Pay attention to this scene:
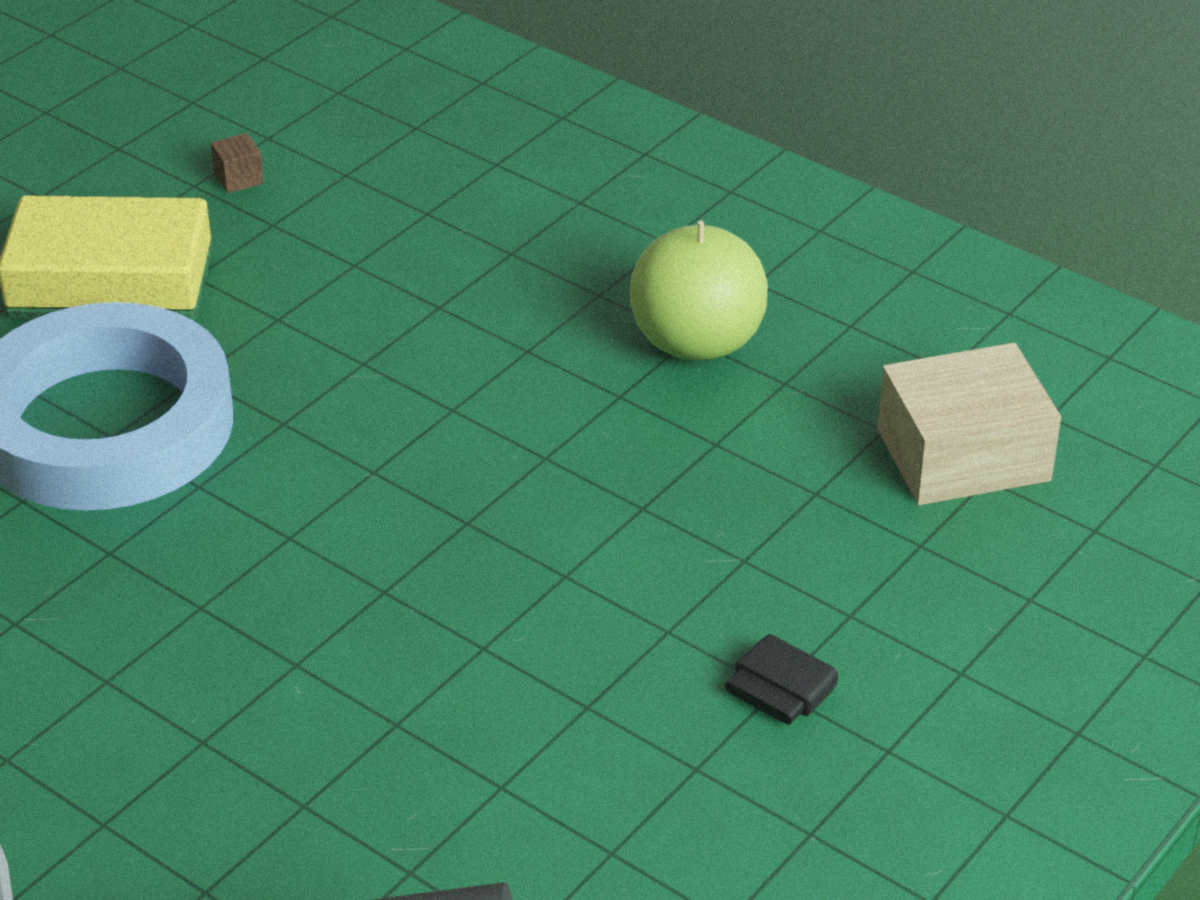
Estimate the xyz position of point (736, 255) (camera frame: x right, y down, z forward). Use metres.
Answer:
(0.059, -0.085, 1.146)

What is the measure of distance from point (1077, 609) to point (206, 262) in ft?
1.43

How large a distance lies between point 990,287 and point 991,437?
0.15 meters

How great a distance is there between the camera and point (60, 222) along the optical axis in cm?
120.2

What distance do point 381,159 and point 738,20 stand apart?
11.97 inches

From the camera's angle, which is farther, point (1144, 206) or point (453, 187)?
point (1144, 206)

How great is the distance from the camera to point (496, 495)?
1106 mm

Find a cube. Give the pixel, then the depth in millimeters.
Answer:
(237,162), 1263 millimeters

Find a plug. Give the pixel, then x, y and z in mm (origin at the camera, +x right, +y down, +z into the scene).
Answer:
[781, 679], at (70, 88, 1010)

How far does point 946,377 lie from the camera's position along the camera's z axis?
1110 mm

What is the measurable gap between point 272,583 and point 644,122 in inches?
14.47

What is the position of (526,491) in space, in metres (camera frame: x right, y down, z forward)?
(-0.031, 0.017, 1.108)

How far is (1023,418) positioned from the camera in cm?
109.0

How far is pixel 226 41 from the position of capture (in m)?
1.38

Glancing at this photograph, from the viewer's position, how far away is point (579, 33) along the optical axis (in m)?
1.60

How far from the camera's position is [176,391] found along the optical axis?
1158 millimetres

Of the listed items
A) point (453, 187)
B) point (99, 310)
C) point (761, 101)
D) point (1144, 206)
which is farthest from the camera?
point (761, 101)

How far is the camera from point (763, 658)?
3.343ft
